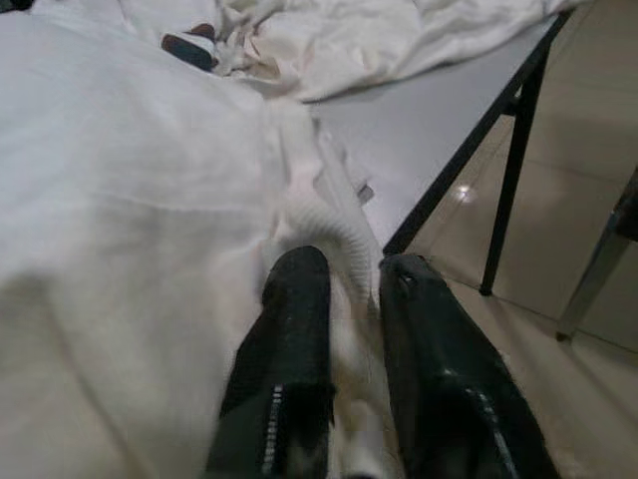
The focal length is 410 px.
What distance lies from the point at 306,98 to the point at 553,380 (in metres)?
0.844

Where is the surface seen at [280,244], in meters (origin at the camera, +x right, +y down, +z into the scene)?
(-0.011, 0.002, 0.111)

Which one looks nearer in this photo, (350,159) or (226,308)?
(226,308)

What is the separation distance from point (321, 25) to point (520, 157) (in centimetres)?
52.6

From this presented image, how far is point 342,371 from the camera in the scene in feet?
0.287

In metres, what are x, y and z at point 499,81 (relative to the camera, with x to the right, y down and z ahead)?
(0.106, -0.094, 0.237)

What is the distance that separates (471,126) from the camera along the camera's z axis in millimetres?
209

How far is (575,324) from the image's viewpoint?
827 mm

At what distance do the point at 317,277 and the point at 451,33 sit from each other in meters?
0.253

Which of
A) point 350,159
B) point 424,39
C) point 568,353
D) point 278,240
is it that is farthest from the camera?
point 568,353

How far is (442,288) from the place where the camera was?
3.15 inches

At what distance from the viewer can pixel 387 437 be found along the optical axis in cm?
8.1

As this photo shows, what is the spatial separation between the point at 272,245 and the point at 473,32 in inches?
9.64

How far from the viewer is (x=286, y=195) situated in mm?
126

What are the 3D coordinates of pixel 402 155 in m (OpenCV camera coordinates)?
(0.039, -0.041, 0.197)

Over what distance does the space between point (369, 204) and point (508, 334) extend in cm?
84.8

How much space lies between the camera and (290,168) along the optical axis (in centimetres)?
14.1

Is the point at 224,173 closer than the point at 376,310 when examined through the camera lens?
No

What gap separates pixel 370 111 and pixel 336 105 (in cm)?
2.1

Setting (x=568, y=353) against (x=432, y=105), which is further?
(x=568, y=353)

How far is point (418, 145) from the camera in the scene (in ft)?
0.662

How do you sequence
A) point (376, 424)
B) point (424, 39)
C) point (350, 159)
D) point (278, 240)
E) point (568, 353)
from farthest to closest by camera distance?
point (568, 353) → point (424, 39) → point (350, 159) → point (278, 240) → point (376, 424)

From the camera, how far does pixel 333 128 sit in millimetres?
217
